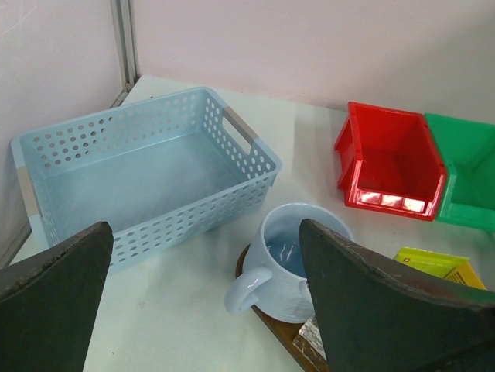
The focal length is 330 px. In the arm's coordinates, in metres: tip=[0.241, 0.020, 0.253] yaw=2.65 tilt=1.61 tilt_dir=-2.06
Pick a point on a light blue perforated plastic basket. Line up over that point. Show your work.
Light blue perforated plastic basket: at (143, 167)
Where the gripper would land: below the image
Gap right in the image ~ -0.089 m
Gap up in the image ~ 0.291 m
Image right, in the arm's axes = (cos(yaw), sin(yaw)) = (cos(2.65), sin(2.65)) = (-0.882, 0.472)
Image up, in the arm's axes = (-sin(yaw), cos(yaw)) = (-0.472, -0.882)
Move = gap right * image right + gap up * image up = -0.089 * (-0.882, 0.472) + 0.291 * (-0.472, -0.882) = (-0.059, -0.299) m
Goal = tip + move = (0.241, 0.020) + (-0.059, -0.299) = (0.182, -0.279) m
Length of the move = sqrt((-0.059)**2 + (-0.299)**2) = 0.305 m
Lined up already (within 0.02 m)? 0.305 >= 0.02, so no
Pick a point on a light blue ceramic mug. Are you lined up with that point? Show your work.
Light blue ceramic mug: at (270, 287)
Where the gripper would land: below the image
Gap right in the image ~ 0.068 m
Gap up in the image ~ 0.057 m
Image right, in the arm's axes = (cos(yaw), sin(yaw)) = (cos(2.65), sin(2.65)) = (-0.882, 0.472)
Image up, in the arm's axes = (-sin(yaw), cos(yaw)) = (-0.472, -0.882)
Move = gap right * image right + gap up * image up = 0.068 * (-0.882, 0.472) + 0.057 * (-0.472, -0.882) = (-0.087, -0.018) m
Goal = tip + move = (0.241, 0.020) + (-0.087, -0.018) = (0.154, 0.002) m
Length of the move = sqrt((-0.087)**2 + (-0.018)**2) = 0.089 m
Lined up (within 0.02 m)? 0.089 >= 0.02, so no
